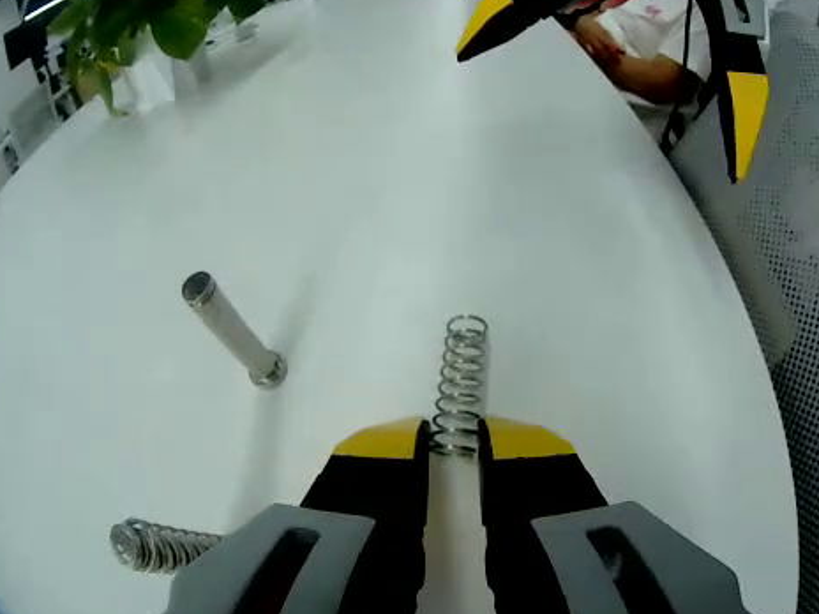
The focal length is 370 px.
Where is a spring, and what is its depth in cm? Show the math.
Position in the image: (465, 366)
Edges: (440, 382), (485, 390)
Span in pixels = √((485 − 440)² + (390 − 382)²) = 46 px
Physical span ≈ 1.7 cm
Depth = focal length × physical span / span in pixels = 370 × 1.7 / 46 = 13.7 cm
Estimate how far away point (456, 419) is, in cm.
12.2
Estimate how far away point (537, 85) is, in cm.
32.4
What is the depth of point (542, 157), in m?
0.24
